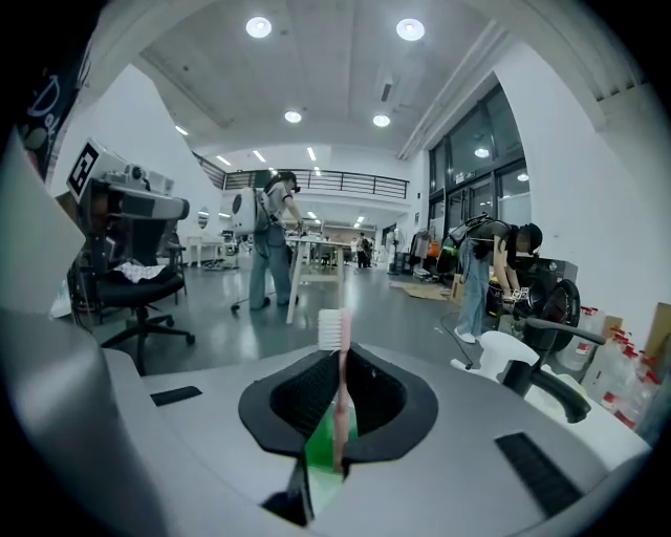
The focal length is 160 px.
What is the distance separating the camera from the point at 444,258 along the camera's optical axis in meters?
1.551

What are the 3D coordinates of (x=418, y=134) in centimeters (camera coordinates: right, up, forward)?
(245.3, 423.3, 387.7)

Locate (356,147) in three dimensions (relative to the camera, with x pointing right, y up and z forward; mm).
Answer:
(564, 4559, 5164)

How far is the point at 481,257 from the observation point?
116.3cm

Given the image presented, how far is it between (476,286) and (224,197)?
8388 millimetres

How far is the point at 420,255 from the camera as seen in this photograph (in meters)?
4.335

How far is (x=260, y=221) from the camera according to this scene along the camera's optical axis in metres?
1.290

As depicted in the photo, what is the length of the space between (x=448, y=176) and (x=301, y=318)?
5.013 meters

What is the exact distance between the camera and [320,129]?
15.213ft

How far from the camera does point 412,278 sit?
4.405 metres

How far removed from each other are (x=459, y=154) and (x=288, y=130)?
5778mm

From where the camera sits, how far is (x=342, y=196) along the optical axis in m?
5.591

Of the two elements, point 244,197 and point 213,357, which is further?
point 244,197

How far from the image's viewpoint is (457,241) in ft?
4.544

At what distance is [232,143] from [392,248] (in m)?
8.029

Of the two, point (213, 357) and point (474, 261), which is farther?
point (474, 261)

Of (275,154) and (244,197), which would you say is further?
(275,154)
